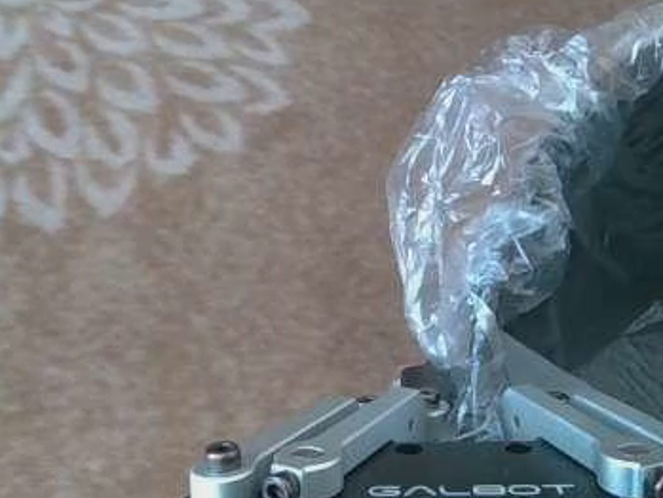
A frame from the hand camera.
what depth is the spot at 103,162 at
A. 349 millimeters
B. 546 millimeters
B
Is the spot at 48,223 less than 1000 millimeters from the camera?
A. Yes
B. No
A
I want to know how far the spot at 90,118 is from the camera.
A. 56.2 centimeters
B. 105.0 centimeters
A
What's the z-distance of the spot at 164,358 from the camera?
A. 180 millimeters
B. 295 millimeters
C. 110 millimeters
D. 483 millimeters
D
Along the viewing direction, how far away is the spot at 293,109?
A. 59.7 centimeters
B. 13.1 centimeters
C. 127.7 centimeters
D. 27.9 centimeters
A
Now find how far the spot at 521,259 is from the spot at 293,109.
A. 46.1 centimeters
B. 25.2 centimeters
A
